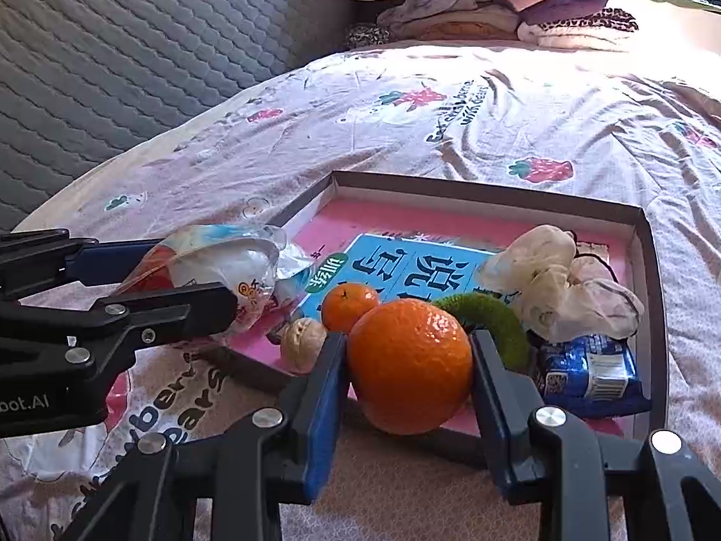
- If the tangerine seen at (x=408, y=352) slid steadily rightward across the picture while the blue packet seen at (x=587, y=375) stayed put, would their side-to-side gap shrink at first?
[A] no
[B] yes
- [B] yes
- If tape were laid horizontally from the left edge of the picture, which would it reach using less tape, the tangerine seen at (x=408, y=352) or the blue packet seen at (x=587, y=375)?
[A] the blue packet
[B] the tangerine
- [B] the tangerine
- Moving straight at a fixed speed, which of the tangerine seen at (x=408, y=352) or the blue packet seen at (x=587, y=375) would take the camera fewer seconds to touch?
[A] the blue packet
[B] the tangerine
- [B] the tangerine
